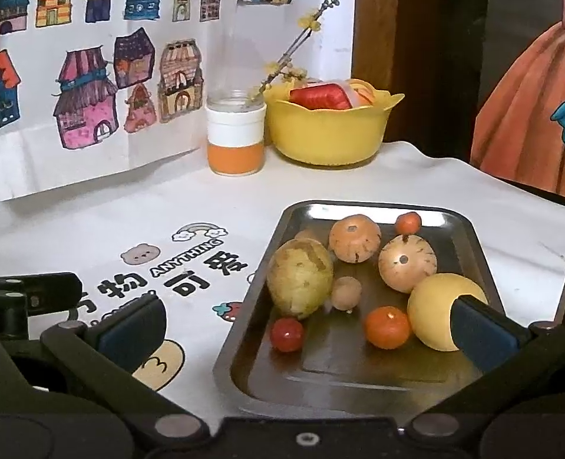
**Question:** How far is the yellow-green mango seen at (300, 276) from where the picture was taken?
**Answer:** The yellow-green mango seen at (300, 276) sits about 32.9 cm away.

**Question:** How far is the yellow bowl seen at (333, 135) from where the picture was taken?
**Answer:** The yellow bowl seen at (333, 135) sits about 58.6 cm away.

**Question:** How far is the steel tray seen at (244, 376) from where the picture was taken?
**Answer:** The steel tray seen at (244, 376) sits about 28.8 cm away.

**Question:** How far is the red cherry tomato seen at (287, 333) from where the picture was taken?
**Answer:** The red cherry tomato seen at (287, 333) sits about 30.5 cm away.

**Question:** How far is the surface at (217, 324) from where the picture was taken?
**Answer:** The surface at (217, 324) sits about 34.0 cm away.

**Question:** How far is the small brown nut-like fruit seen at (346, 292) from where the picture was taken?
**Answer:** The small brown nut-like fruit seen at (346, 292) sits about 34.6 cm away.

